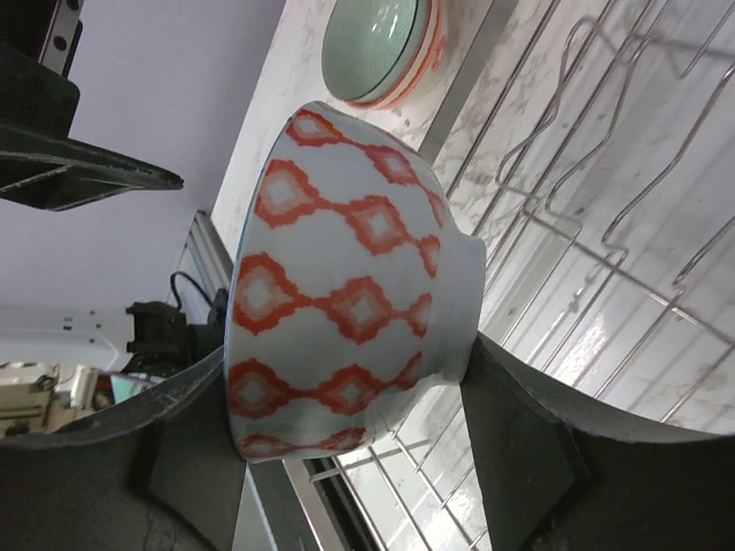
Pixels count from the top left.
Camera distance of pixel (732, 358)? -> 21.4 cm
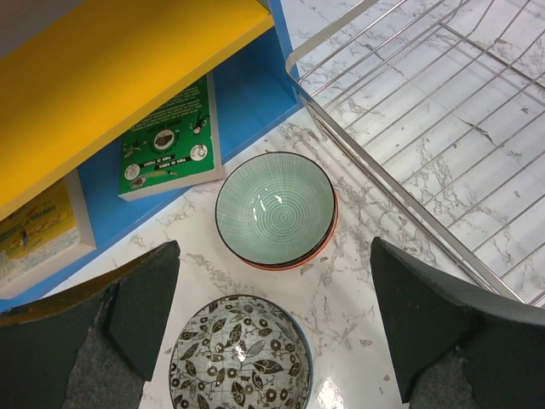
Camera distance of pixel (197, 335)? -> 29.5 cm
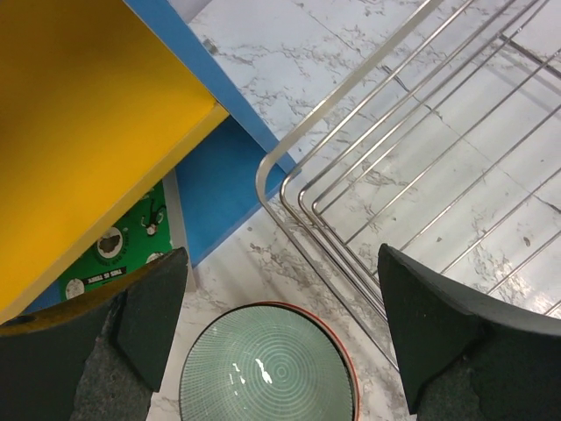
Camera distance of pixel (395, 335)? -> 12.5 cm
